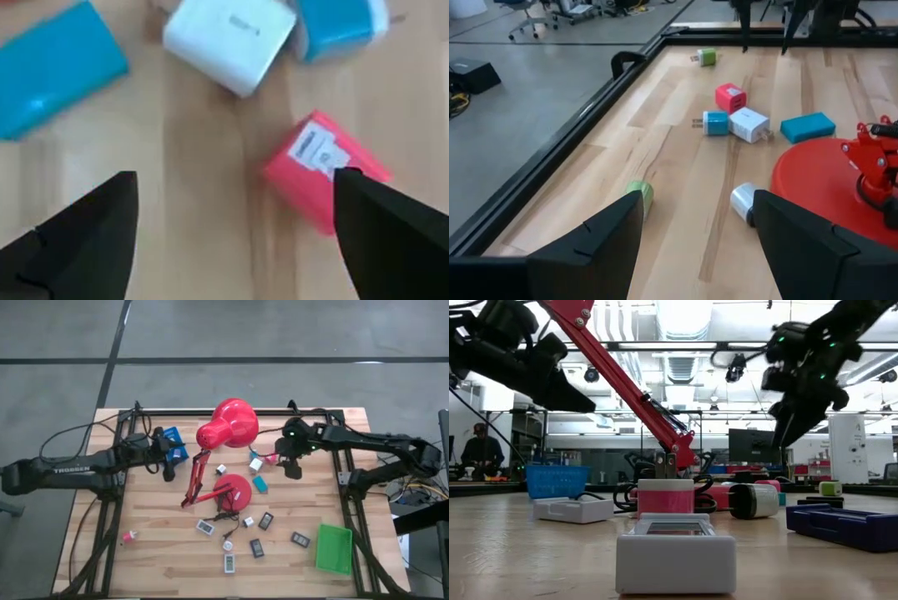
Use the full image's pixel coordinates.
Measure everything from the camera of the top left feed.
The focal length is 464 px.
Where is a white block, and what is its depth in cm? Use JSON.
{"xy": [229, 27], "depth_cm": 19.6}
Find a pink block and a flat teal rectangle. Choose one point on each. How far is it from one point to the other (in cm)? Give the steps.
Pink block: at (319, 166), depth: about 18.4 cm
Flat teal rectangle: at (44, 67), depth: about 19.9 cm
Offset across the image: about 12.2 cm
Depth offset = 19.9 - 18.4 = 1.5 cm
Total distance = sqrt(offset across the image^2 + depth offset^2) = sqrt(12.2^2 + 1.5^2) = 12.3 cm
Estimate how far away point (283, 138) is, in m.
0.219
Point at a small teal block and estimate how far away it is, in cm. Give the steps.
Location: (340, 17)
Opposite edges: (296, 26), (387, 11)
Span in pixels = sqrt((387 - 296)^2 + (26 - 11)^2) = 92 px
True span: about 4.0 cm
Distance from the camera = focal length * true span / span in pixels = 464 * 4.0 / 92 = 20.2 cm
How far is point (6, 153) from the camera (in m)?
0.210
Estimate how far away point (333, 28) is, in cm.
19.7
